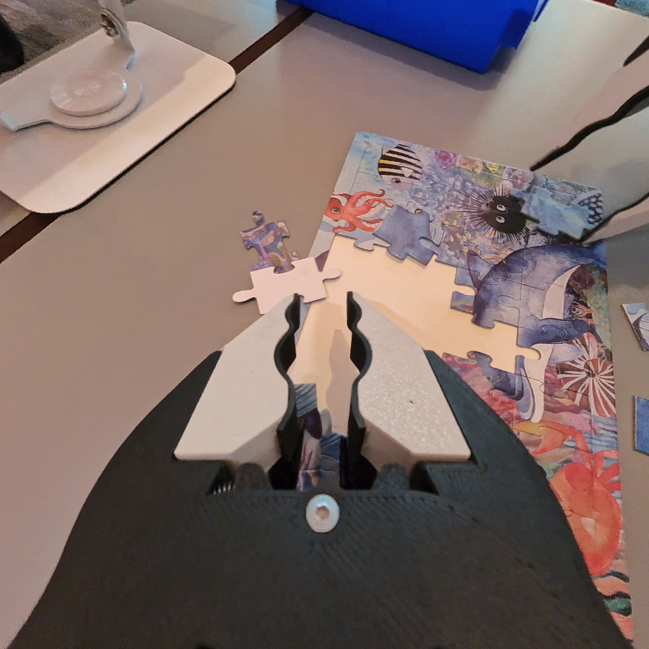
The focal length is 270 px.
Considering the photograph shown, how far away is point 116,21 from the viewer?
0.813ft

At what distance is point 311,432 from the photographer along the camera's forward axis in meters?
0.159

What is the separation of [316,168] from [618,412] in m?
0.275

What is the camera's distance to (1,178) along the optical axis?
8.37 inches

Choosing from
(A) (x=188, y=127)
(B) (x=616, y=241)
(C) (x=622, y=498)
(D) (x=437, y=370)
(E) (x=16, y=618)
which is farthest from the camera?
(A) (x=188, y=127)

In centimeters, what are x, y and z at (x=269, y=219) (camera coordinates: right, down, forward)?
(-4.3, -8.2, 21.3)

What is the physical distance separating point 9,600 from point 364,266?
0.260 metres

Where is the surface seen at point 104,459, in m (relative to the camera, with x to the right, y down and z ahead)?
(-0.122, 0.075, 0.151)

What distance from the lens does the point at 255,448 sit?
0.066 meters

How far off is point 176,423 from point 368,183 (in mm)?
226

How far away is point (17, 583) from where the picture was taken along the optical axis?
0.431ft

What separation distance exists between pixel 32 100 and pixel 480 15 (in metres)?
0.408

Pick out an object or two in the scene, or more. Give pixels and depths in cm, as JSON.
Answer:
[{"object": "part-built sea-creature jigsaw puzzle", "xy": [439, 196], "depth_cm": 22.5}]

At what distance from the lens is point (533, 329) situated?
18.7 cm

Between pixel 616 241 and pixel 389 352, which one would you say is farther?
pixel 616 241

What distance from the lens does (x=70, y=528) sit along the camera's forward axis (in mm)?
140

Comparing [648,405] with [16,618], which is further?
[648,405]

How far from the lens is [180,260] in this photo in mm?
197
